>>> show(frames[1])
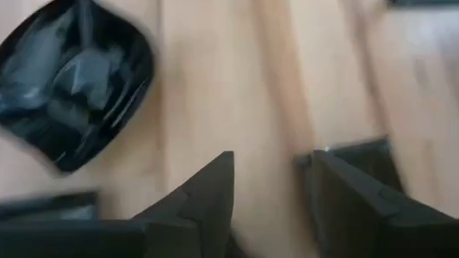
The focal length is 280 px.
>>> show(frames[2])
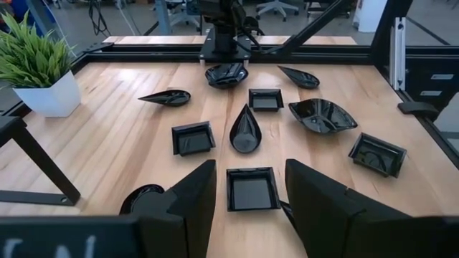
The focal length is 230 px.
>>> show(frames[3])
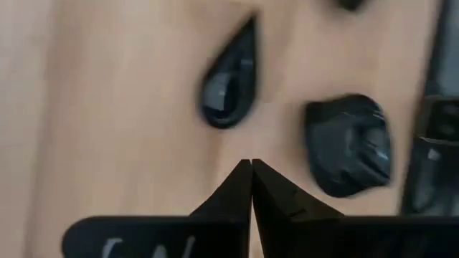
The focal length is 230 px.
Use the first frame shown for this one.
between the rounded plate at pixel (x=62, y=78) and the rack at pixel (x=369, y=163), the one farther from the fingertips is the rounded plate.
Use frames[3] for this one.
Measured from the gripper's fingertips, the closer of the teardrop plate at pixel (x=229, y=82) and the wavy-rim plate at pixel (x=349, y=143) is the teardrop plate.
